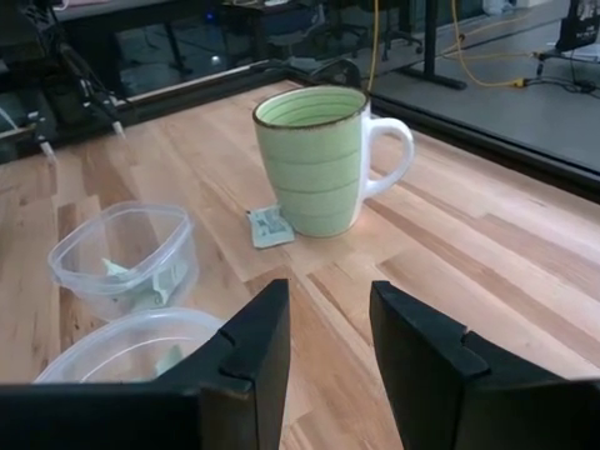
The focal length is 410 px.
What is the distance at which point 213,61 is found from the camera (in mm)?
3524

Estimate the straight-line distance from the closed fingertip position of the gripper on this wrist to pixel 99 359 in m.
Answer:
0.155

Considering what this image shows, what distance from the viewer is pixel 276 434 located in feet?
0.267

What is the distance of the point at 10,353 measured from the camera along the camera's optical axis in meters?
0.277

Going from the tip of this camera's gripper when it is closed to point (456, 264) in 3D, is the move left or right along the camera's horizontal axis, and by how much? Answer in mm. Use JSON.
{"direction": "right", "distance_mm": 103}

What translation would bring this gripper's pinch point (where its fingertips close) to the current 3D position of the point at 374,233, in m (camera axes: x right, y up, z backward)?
(0.052, 0.012, -0.226)

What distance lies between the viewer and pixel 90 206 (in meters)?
0.442

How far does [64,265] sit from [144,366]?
102mm

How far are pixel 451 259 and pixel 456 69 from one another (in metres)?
3.844

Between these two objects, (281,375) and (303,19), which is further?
(303,19)

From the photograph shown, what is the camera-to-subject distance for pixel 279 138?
280 millimetres

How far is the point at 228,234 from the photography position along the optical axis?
0.361m

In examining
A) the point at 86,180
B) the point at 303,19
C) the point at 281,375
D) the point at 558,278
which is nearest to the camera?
the point at 281,375

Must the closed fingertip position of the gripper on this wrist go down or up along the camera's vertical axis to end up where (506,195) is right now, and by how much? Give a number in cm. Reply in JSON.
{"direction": "up", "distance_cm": 4.5}

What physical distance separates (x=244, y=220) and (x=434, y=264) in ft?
0.570

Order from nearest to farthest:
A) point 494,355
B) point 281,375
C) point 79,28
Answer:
point 494,355, point 281,375, point 79,28

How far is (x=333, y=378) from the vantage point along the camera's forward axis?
0.747ft

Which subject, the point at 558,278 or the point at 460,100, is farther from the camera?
the point at 460,100

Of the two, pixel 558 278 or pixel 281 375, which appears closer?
pixel 281 375

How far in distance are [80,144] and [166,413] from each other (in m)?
0.676

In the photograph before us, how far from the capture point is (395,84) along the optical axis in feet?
11.733

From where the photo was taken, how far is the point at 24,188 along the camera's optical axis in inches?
20.06

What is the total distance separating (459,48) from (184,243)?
438.4 cm

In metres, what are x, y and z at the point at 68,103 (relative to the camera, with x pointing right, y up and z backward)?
(-0.352, 0.185, -0.608)

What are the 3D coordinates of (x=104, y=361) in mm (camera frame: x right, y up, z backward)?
(-101, -71, -207)

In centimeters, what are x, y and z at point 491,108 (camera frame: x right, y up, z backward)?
(136.3, 83.1, -287.2)

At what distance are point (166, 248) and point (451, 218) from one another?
0.743 ft
